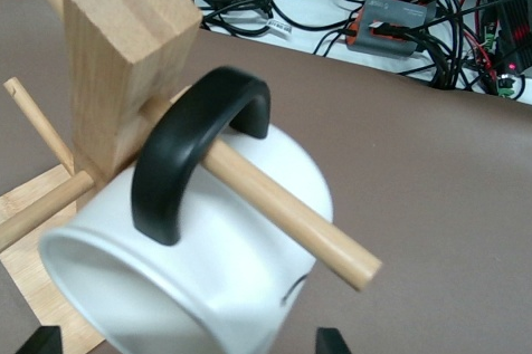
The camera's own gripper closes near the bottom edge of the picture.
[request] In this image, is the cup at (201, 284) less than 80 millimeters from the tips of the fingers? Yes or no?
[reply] yes
